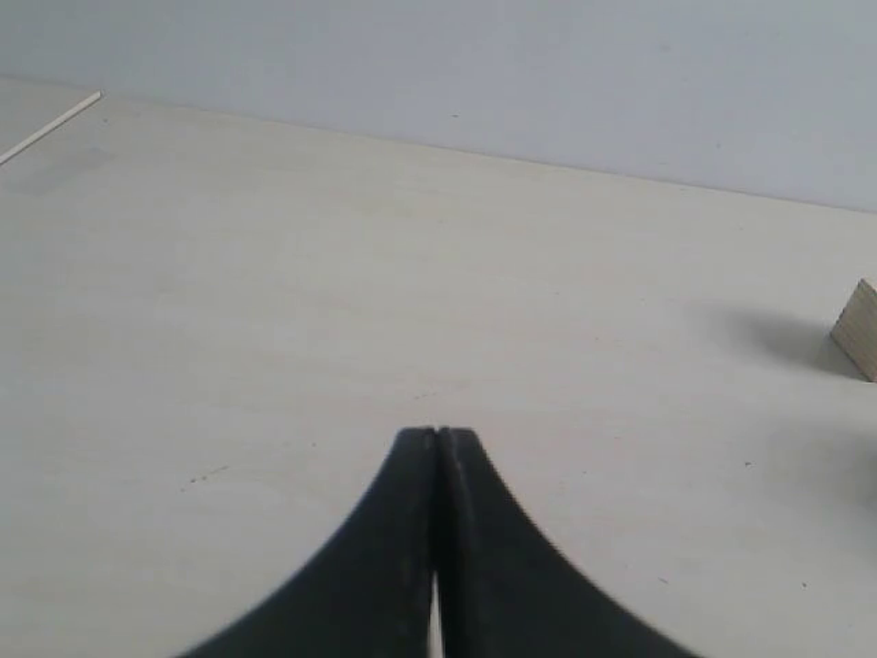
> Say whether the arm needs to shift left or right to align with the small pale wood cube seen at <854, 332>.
right
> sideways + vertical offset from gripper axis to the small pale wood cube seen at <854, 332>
0.283 meters to the right / 0.112 meters down
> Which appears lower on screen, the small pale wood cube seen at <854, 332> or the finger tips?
the finger tips
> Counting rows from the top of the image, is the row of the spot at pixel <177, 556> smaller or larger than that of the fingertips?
larger
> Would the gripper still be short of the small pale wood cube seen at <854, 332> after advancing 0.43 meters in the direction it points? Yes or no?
no
